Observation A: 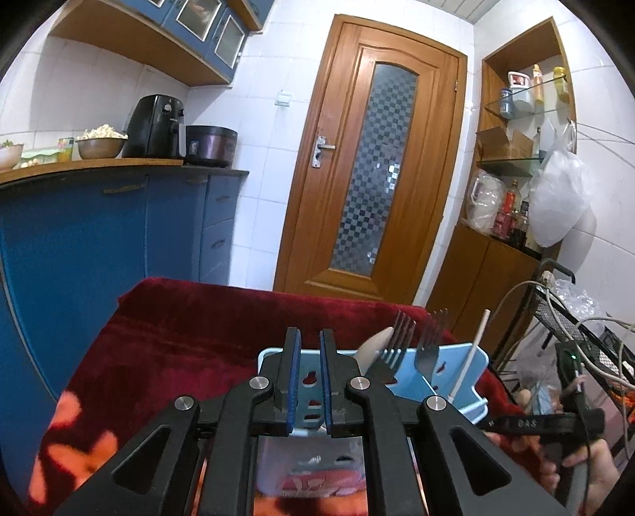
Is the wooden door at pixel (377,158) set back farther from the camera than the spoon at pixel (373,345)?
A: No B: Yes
B
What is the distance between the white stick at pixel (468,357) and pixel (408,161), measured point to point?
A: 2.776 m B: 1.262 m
B
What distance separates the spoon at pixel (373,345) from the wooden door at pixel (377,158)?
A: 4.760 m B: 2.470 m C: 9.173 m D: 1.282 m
D
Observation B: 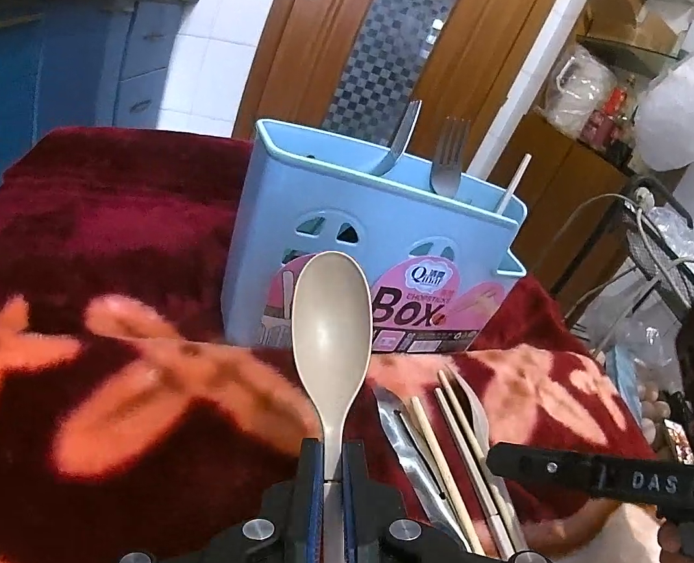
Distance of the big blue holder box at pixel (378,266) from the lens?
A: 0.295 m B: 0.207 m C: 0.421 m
B
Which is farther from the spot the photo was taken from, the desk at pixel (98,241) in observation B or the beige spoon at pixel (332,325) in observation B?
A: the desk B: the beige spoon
A
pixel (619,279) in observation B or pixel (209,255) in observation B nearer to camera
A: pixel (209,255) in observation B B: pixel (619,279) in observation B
A
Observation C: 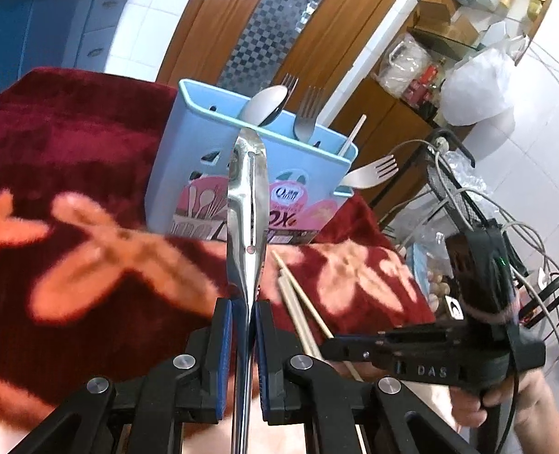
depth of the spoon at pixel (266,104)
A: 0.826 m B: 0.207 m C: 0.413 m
B
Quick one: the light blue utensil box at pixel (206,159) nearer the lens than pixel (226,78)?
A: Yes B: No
A
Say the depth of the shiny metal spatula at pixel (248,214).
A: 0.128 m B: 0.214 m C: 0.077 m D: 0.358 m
A
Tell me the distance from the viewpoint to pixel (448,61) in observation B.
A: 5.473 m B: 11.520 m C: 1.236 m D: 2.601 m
C
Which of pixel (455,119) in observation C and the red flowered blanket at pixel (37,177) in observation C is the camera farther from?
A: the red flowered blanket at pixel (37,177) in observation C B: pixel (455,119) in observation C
B
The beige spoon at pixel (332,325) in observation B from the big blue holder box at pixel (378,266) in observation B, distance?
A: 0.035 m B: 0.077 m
B
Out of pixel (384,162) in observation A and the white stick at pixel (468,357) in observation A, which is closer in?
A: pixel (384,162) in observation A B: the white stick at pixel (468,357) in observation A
B
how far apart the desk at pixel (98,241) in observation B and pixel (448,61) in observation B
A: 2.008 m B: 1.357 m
B
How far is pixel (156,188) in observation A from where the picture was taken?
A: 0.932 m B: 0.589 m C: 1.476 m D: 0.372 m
B
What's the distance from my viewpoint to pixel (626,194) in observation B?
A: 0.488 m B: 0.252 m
A
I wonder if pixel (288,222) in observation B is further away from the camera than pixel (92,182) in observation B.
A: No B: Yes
A
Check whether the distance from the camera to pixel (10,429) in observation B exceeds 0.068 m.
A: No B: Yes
B
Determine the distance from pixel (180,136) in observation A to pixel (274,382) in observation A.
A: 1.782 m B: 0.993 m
B
